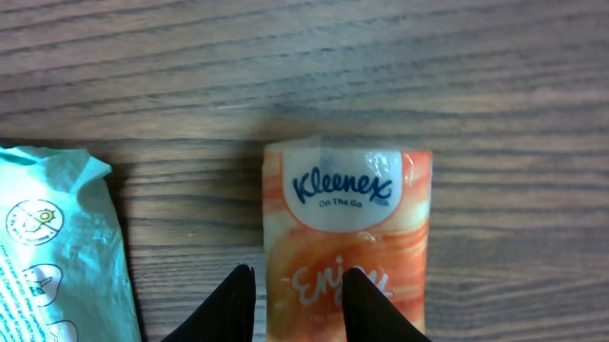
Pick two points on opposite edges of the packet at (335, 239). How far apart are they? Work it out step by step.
Real size ≈ 4.8 cm
Opposite edges: (265, 239), (426, 239)
Apparent size = 426 − 265 = 161 px
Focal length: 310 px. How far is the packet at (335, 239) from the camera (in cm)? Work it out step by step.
Depth = focal length × real size / apparent size = 310 × 4.8 / 161 = 9.2 cm
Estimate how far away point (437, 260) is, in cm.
11.9
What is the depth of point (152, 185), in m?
0.12
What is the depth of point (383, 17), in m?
0.11
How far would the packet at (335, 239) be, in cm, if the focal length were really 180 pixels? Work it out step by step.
Depth = focal length × real size / apparent size = 180 × 4.8 / 161 = 5.4 cm
